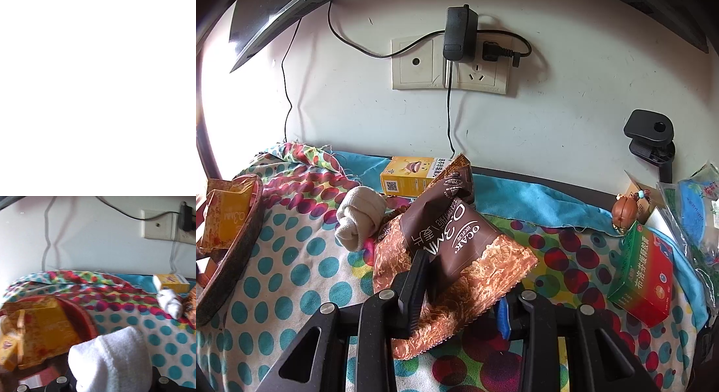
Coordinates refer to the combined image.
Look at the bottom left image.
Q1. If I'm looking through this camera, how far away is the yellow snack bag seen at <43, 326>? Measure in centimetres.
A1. Looks like 21.7 cm.

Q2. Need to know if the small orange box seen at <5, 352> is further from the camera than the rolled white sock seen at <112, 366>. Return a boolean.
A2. True

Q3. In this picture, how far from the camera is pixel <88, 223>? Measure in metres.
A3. Maybe 0.356 m.

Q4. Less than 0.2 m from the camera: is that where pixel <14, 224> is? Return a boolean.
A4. False

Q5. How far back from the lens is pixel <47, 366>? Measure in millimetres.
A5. About 196 mm from the camera.

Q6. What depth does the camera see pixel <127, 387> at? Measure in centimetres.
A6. 5.6 cm.

